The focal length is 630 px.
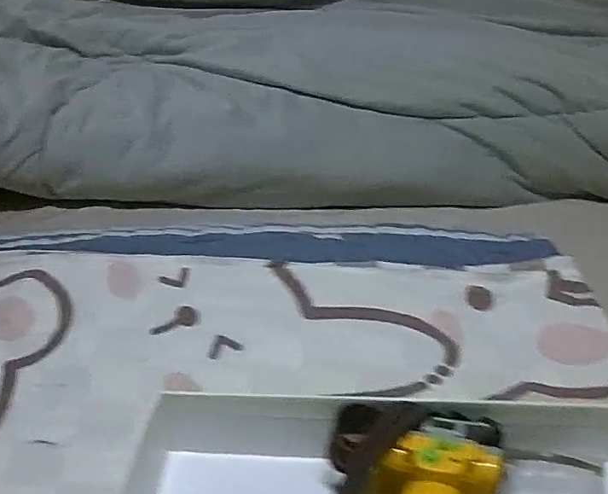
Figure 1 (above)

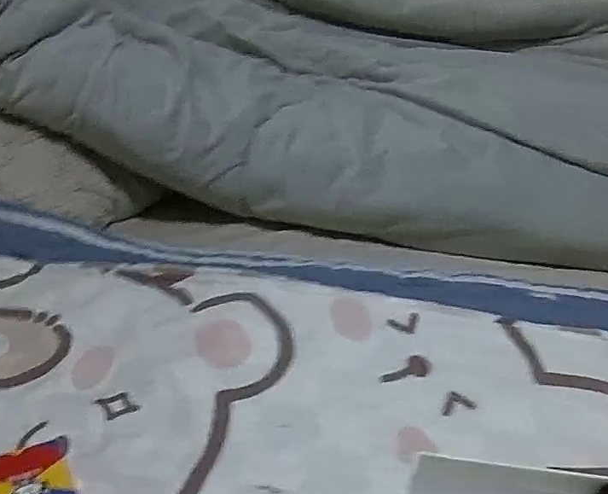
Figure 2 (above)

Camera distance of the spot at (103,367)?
~18.5 inches
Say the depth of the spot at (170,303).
~20.6 inches
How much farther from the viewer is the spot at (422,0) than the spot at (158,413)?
~19.0 inches
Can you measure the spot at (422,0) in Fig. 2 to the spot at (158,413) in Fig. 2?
~29.5 inches
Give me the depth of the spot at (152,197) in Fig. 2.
~30.4 inches
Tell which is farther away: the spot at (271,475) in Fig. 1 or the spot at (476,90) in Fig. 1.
the spot at (476,90) in Fig. 1
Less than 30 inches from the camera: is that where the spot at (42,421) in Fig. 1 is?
yes
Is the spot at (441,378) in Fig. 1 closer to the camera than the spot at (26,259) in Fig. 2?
yes
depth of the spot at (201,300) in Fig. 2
~20.5 inches
